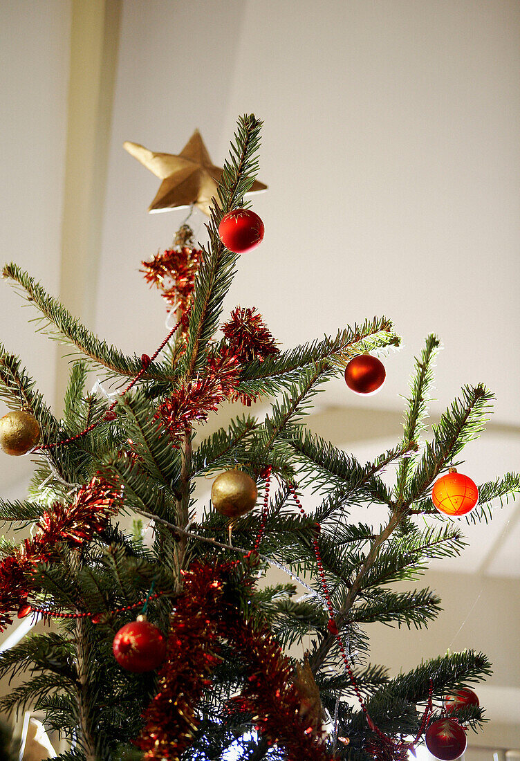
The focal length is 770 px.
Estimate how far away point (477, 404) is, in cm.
105.3
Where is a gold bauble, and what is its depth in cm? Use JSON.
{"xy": [234, 493], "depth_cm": 93.1}
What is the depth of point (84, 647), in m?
0.986
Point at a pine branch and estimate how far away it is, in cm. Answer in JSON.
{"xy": [217, 252], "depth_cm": 103.9}
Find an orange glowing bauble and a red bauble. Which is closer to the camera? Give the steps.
Orange glowing bauble: pixel (455, 494), depth: about 102.0 cm
Red bauble: pixel (139, 646), depth: about 84.0 cm
Depths: 84.0 < 102.0
Closer: red bauble
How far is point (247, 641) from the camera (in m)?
0.916
